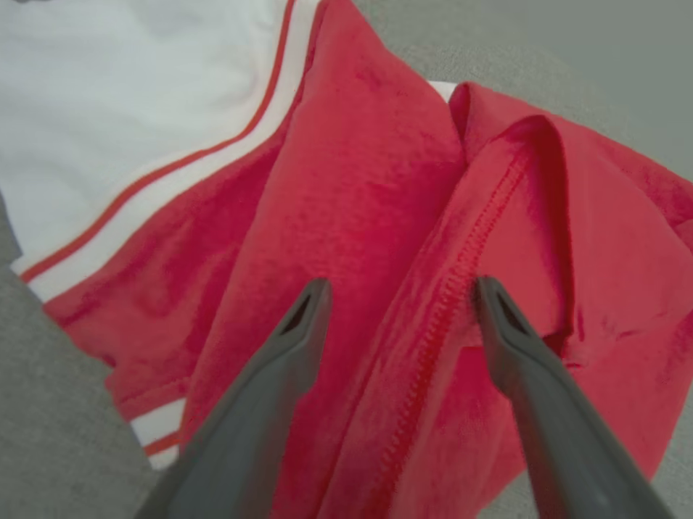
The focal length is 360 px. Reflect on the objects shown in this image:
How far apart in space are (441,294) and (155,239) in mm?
95

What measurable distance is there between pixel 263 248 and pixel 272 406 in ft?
0.184

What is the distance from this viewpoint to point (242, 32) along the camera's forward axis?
0.501 feet

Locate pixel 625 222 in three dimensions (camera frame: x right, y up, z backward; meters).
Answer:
(0.106, 0.014, -0.124)

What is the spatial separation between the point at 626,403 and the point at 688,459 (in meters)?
0.096

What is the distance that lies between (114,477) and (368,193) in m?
0.126

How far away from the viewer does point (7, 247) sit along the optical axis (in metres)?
0.130

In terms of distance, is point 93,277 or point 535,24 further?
point 535,24

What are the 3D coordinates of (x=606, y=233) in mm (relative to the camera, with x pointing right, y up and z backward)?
(95, 9, -121)

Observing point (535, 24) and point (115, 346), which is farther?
point (535, 24)

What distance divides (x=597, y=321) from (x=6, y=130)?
222 mm

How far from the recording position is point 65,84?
0.463ft

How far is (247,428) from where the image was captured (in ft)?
0.208

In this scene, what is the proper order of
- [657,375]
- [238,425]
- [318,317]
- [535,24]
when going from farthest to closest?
[535,24] > [657,375] > [318,317] > [238,425]

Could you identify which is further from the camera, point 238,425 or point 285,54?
point 285,54

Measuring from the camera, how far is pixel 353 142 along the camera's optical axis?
0.405 feet

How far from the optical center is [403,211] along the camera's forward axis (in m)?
0.123

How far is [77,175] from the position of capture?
13.1 centimetres

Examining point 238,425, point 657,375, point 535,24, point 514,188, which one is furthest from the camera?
point 535,24

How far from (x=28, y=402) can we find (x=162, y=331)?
0.165ft

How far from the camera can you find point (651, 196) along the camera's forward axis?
0.517 ft

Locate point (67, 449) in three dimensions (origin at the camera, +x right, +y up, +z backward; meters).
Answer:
(-0.090, -0.061, -0.122)

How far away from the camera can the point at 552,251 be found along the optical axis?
11.6 cm
